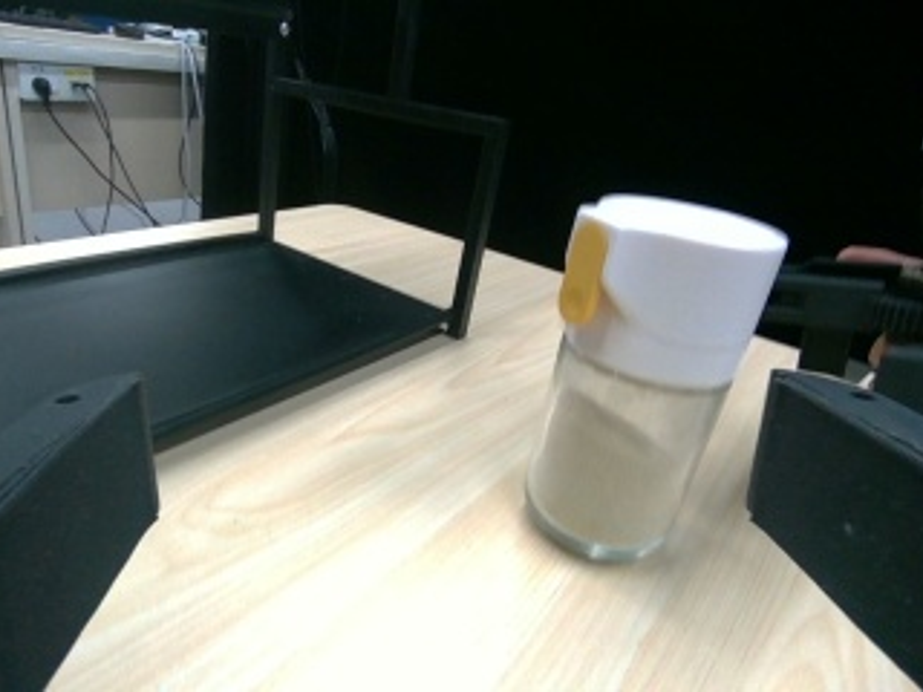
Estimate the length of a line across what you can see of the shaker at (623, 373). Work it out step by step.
Actual span ≈ 5.2 cm
Endpoints: (561, 353), (720, 406)
Span in the image = √((720 − 561)² + (406 − 353)²) = 168 px
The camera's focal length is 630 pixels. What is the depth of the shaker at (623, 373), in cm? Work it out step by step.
Depth = focal length × actual span ÷ span in the image = 630 × 5.2 ÷ 168 = 19.5 cm
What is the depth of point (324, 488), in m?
0.25
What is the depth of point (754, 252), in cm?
17.2
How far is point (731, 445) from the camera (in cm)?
32.1
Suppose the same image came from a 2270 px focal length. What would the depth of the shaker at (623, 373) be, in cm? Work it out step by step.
Depth = focal length × actual span ÷ span in the image = 2270 × 5.2 ÷ 168 = 70.3 cm
